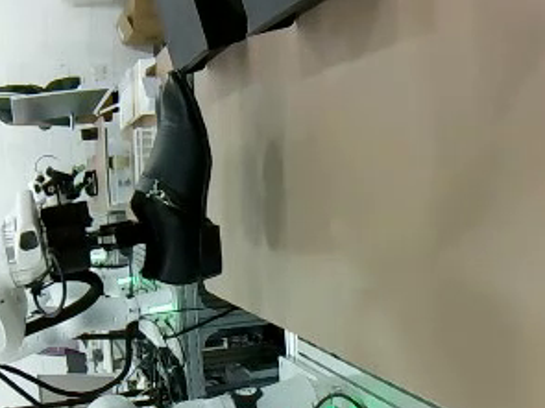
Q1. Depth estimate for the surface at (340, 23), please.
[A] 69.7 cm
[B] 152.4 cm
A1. [A] 69.7 cm

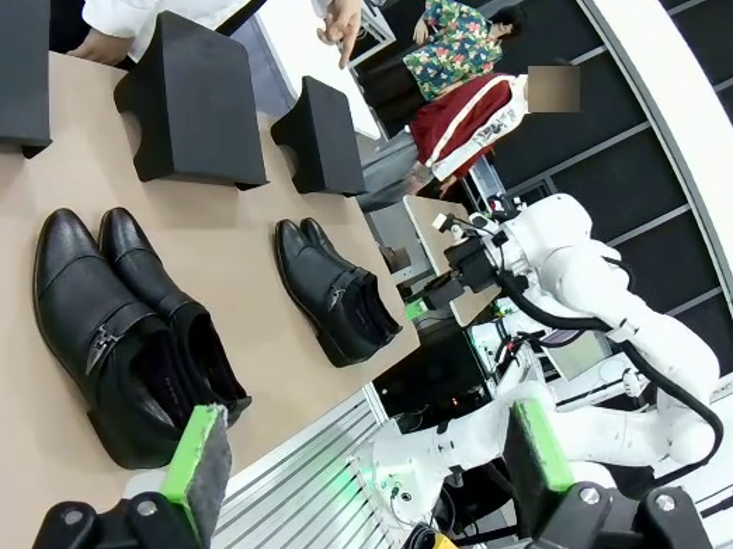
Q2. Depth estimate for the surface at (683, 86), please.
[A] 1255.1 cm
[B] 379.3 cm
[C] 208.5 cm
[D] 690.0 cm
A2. [B] 379.3 cm

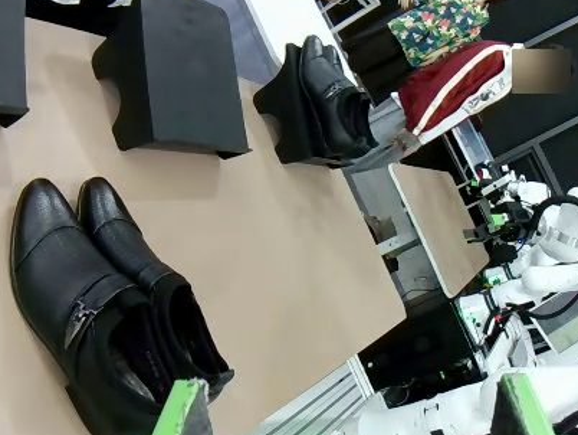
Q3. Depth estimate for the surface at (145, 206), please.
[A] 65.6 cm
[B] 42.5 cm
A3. [A] 65.6 cm

